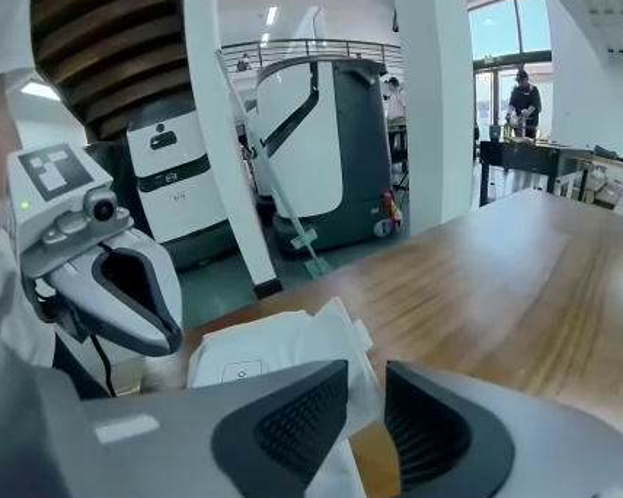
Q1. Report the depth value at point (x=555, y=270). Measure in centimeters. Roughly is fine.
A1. about 19 cm

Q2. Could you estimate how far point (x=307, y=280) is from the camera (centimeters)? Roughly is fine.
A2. about 110 cm

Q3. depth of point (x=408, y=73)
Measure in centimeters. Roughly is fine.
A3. about 75 cm

